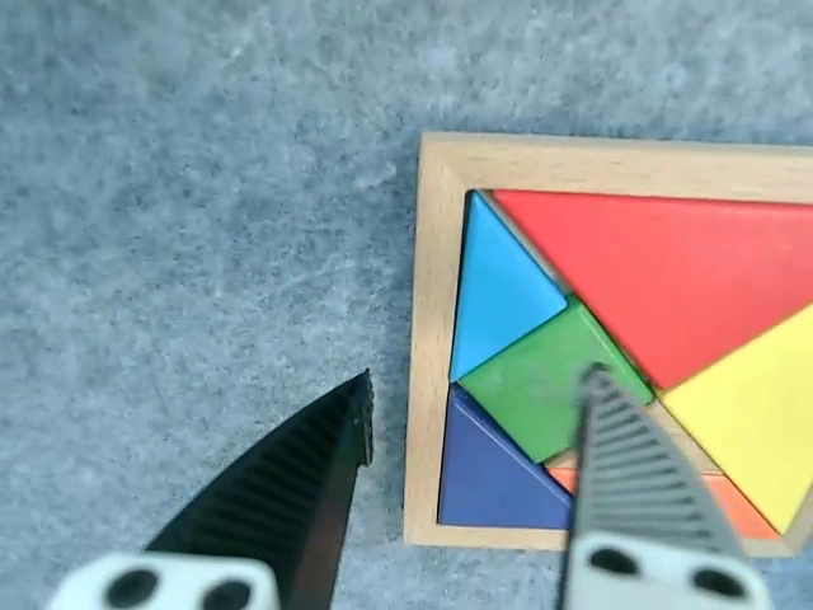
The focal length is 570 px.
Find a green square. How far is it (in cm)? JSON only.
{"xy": [524, 386], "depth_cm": 14.2}
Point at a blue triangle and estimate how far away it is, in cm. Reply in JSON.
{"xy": [506, 298], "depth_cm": 13.1}
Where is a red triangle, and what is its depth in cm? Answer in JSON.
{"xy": [684, 278], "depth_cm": 12.7}
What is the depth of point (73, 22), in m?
0.114
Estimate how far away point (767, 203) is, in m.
0.119
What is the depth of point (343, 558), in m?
0.187
